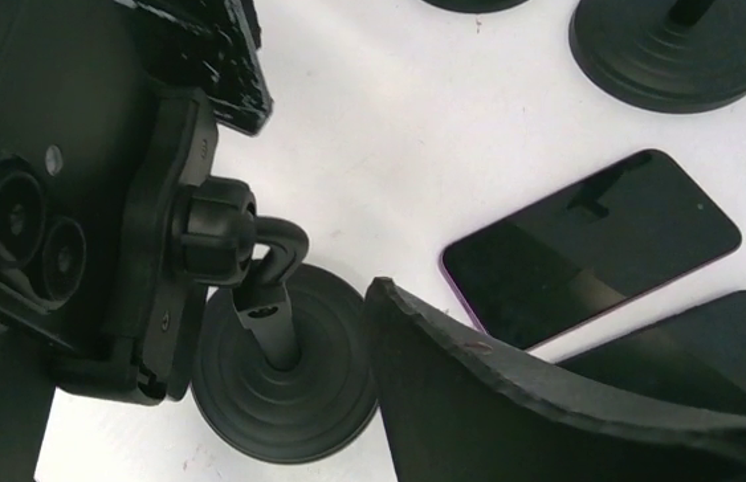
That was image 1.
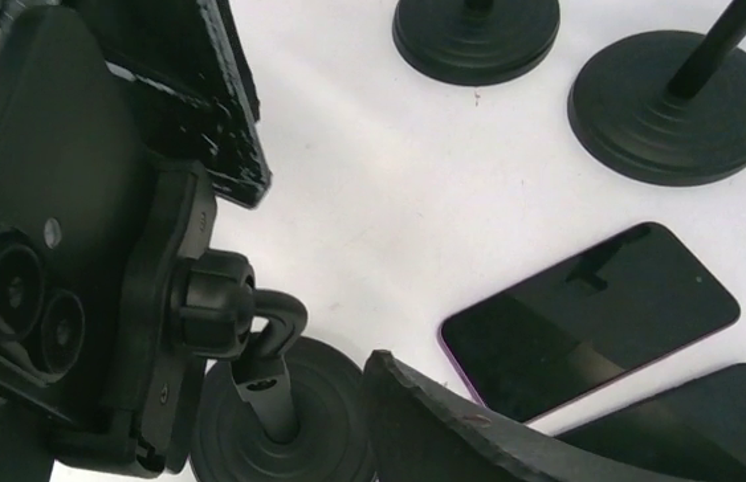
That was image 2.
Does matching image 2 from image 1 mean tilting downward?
No
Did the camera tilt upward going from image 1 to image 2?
Yes
